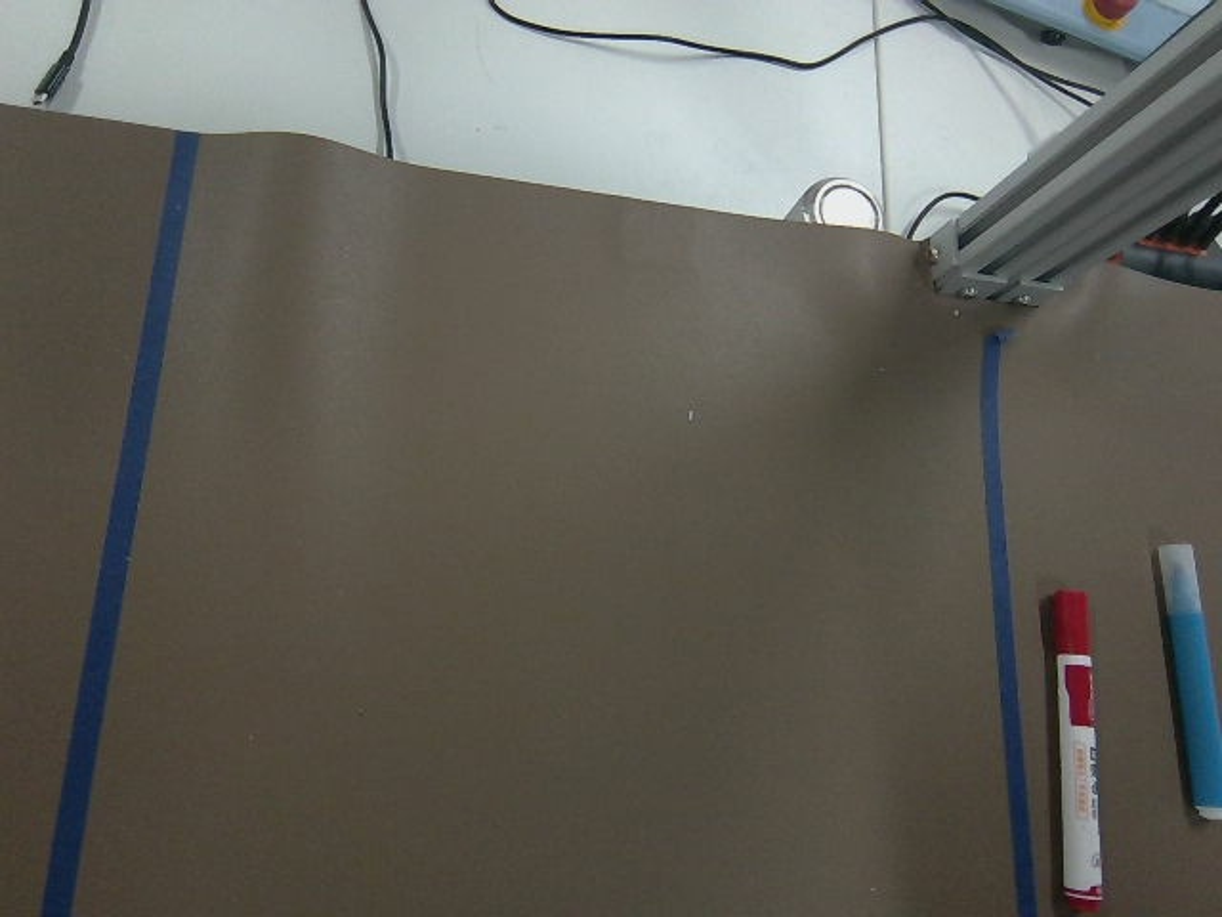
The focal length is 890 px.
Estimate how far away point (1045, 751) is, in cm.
42.1
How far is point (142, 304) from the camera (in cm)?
37.7
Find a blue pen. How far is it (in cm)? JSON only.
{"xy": [1186, 621], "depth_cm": 44.3}
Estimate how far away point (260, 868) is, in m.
0.337
